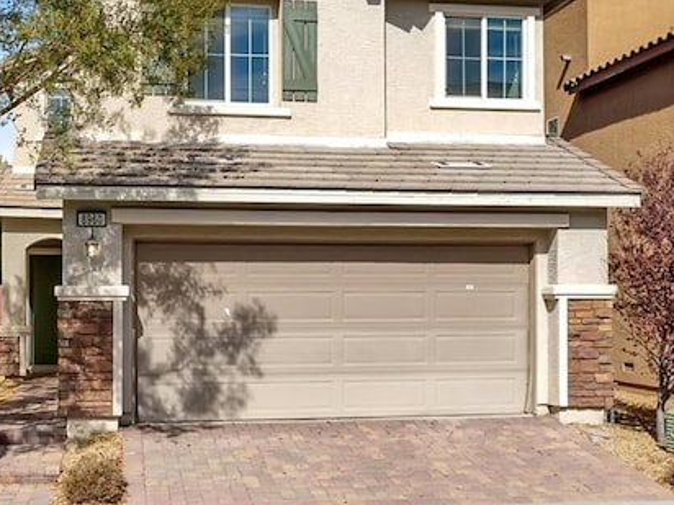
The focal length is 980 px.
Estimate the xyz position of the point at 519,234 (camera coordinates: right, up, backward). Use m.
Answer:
(2.34, 0.24, -12.79)

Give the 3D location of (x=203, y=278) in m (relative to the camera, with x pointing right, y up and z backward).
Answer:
(-1.66, -0.33, -12.12)

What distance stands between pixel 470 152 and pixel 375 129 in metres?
1.35

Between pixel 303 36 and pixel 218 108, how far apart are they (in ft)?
4.91

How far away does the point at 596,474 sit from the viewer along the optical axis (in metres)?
10.7

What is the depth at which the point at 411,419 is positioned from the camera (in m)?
12.6

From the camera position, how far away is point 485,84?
13996 millimetres

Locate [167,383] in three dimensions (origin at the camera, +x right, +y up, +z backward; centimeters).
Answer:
(-209, -161, -1204)

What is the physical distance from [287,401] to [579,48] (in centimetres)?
1136

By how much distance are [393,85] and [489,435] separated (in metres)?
4.93

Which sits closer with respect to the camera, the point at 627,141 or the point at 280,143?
the point at 280,143

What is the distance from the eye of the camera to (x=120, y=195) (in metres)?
11.1

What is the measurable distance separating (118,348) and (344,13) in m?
5.45

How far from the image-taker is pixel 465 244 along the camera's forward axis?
12828 millimetres

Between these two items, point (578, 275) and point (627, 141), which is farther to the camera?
point (627, 141)

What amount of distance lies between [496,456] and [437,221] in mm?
2936

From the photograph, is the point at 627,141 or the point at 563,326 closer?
the point at 563,326

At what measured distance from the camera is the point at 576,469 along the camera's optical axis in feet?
35.5

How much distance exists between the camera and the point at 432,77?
13809 mm

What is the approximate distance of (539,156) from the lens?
44.4 feet

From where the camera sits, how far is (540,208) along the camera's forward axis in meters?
12.4
